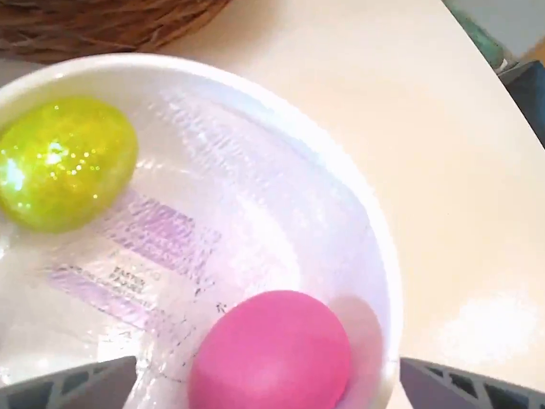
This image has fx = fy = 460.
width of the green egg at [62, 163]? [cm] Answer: Approx. 4.2 cm
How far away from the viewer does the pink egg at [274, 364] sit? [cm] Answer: Approx. 11.6 cm
